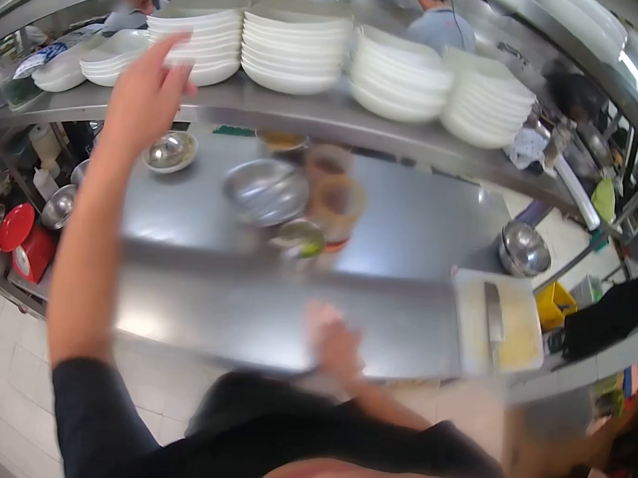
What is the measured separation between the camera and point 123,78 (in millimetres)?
179

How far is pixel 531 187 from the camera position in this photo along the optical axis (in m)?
0.48

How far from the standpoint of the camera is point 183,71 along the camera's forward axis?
0.722 feet

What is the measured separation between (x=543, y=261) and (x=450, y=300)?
1.474ft

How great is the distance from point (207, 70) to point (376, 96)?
0.23 meters

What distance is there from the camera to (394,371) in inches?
25.49

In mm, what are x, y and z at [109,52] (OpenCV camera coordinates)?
(-366, -339, 326)

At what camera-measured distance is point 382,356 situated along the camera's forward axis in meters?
0.67

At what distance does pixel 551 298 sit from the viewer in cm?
158.7

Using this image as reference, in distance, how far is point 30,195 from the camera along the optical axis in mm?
558

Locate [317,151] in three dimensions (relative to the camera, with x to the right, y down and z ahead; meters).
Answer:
(-0.001, -0.269, 0.855)

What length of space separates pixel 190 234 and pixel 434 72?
0.74 m

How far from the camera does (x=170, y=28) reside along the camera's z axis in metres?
0.26

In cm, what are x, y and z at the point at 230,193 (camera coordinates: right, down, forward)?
(-25.5, -13.3, 79.3)

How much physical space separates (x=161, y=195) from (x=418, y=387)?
135.6 centimetres

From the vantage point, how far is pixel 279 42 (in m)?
0.30
